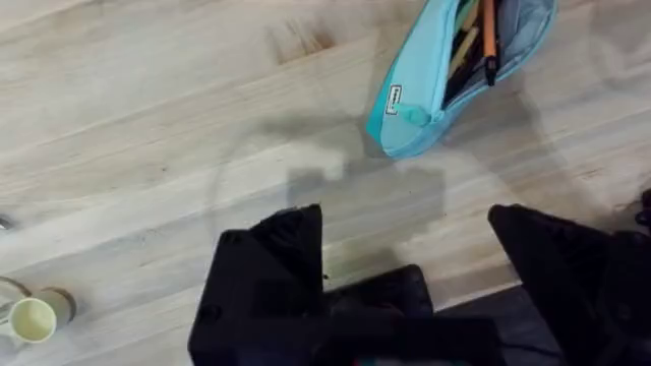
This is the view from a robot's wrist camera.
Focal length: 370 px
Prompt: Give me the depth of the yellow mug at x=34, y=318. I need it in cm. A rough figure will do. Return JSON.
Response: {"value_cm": 45}

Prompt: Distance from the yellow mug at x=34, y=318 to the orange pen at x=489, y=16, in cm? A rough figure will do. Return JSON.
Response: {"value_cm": 63}

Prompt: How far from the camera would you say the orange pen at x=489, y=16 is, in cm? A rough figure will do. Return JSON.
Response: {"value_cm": 39}

